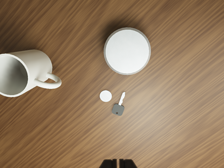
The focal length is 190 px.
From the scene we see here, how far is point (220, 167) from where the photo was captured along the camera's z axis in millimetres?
423

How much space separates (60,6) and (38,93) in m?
0.183

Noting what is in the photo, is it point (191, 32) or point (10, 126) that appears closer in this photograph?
point (191, 32)

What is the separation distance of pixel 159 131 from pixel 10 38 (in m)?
0.363

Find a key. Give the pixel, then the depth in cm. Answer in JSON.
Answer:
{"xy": [119, 107], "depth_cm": 39.9}

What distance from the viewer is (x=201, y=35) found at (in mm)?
358

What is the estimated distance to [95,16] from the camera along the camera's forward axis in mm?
361

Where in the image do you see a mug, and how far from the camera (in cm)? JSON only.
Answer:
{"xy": [18, 73], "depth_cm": 38.2}

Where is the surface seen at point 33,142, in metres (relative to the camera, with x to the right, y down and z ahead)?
(-0.180, 0.134, 0.436)

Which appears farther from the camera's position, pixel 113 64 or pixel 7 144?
pixel 7 144

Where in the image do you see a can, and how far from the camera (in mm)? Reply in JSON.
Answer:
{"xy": [127, 51], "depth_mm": 339}

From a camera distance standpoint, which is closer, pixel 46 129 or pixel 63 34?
pixel 63 34

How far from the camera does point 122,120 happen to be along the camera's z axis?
1.345 ft

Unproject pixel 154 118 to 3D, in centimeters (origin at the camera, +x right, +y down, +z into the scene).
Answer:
(9.1, 7.4, 40.4)

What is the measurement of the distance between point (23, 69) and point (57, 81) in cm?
10.2

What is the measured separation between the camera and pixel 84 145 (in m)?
0.430

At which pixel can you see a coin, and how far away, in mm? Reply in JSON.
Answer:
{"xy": [105, 95], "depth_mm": 396}

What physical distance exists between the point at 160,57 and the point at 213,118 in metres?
0.171

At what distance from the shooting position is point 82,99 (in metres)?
0.404

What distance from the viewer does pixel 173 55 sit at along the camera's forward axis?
370 mm

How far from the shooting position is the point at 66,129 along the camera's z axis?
42.3cm
